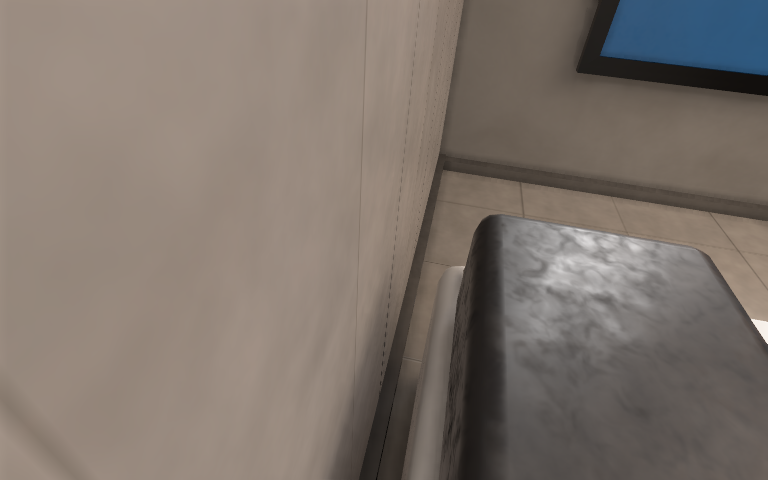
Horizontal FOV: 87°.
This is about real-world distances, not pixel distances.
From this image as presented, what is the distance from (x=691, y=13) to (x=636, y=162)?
2.356 feet

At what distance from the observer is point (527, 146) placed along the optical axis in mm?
2256

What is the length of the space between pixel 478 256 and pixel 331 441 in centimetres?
32.8

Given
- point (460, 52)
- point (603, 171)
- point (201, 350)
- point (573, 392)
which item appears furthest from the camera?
point (603, 171)

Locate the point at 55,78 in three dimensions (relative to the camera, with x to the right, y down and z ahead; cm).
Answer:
(-6.6, -3.2, 8.2)

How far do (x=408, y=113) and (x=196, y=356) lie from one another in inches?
22.09

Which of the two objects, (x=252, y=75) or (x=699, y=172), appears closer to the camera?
(x=252, y=75)

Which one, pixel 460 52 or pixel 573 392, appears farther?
pixel 460 52

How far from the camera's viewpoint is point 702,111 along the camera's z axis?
1974mm

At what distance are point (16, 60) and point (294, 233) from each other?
0.163 metres

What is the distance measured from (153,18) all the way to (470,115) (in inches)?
89.35

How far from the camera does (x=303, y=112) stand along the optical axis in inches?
8.43

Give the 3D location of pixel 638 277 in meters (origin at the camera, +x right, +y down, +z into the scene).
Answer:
(0.360, 0.053, 0.577)

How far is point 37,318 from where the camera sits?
0.087 metres

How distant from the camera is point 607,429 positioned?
39.6cm

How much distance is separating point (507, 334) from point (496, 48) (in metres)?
1.891

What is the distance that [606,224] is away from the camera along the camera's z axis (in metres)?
2.039

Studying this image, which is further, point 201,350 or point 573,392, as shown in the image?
point 573,392

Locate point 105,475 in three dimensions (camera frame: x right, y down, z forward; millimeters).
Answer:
(-80, 67, 117)

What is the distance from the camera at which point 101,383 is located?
0.109 metres

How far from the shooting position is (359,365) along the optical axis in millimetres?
616

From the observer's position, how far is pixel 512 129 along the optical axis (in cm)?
221.8

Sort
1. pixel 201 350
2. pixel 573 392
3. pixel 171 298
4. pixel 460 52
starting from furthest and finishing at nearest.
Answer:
1. pixel 460 52
2. pixel 573 392
3. pixel 201 350
4. pixel 171 298
